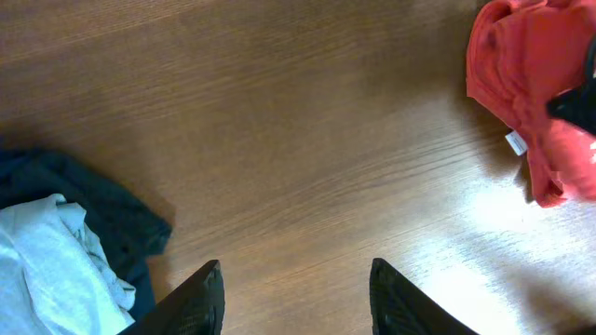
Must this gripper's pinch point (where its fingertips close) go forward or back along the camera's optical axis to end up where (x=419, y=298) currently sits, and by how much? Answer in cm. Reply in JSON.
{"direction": "back", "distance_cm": 2.7}

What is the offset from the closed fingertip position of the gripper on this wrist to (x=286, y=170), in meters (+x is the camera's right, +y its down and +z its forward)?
(-0.015, -0.031, 0.272)

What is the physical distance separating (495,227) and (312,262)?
0.256 meters

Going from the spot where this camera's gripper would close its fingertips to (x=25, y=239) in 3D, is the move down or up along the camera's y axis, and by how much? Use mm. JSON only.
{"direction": "down", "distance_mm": 27}

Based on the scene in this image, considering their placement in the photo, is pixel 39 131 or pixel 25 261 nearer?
pixel 25 261

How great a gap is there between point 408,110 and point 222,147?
0.234 meters

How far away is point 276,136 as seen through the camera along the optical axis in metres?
0.362

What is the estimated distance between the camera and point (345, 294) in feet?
1.286

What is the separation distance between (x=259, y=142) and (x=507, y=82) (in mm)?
304

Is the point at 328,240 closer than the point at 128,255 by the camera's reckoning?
No

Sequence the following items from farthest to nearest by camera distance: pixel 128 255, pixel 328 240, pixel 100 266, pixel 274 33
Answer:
pixel 328 240 → pixel 274 33 → pixel 128 255 → pixel 100 266

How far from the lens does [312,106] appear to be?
0.364 metres

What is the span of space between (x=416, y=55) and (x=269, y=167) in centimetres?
22.8

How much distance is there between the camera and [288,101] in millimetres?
360

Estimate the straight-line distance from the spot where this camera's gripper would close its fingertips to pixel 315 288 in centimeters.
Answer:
31.6

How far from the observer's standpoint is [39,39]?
0.322 m

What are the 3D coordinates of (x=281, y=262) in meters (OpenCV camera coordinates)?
(-0.022, 0.118, 0.378)

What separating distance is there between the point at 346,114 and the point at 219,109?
0.499ft

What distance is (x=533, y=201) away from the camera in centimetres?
41.2

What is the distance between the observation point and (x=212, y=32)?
1.123 feet

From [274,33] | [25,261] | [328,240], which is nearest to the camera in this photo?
[25,261]

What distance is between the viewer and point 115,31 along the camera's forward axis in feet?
1.083

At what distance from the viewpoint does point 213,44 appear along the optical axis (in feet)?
1.128

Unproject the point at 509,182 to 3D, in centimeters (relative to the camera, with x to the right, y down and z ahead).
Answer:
(28.5, 2.0, 40.5)

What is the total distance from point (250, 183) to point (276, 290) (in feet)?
0.460

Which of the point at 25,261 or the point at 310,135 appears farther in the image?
the point at 310,135

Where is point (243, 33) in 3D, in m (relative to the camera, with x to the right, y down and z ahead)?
(-0.064, -0.155, 0.347)
